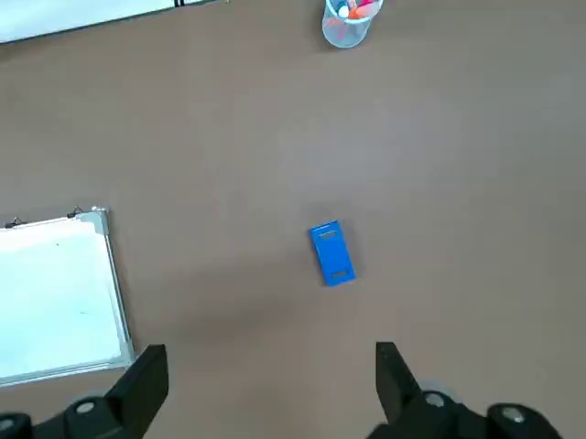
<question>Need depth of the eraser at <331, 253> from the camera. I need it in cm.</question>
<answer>Depth: 62.2 cm.</answer>
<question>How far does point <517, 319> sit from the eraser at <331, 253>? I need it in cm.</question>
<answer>Around 37.4 cm, point to point.</answer>
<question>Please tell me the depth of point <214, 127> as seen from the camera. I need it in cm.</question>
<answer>About 64.4 cm from the camera.</answer>
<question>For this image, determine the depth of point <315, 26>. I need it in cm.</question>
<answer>Close to 63.0 cm.</answer>
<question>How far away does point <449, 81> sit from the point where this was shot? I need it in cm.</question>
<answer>Looks like 63.2 cm.</answer>
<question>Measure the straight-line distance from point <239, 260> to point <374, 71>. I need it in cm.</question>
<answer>Around 42.0 cm.</answer>
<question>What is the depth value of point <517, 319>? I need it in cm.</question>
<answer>Point <517, 319> sits about 65.5 cm away.</answer>
